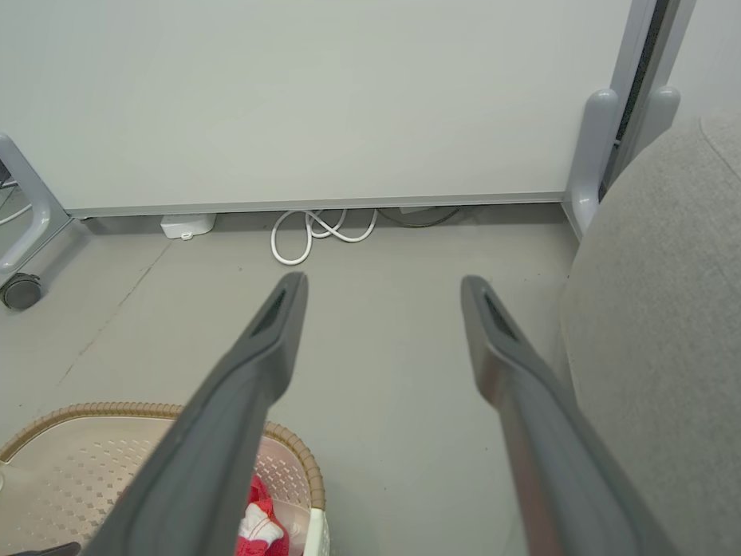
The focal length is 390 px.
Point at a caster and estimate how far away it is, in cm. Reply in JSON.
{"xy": [20, 289], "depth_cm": 65.5}
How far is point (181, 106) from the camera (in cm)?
58.0
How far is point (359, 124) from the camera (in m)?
0.578
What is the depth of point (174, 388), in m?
0.533
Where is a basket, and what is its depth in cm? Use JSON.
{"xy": [62, 469], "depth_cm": 35.2}
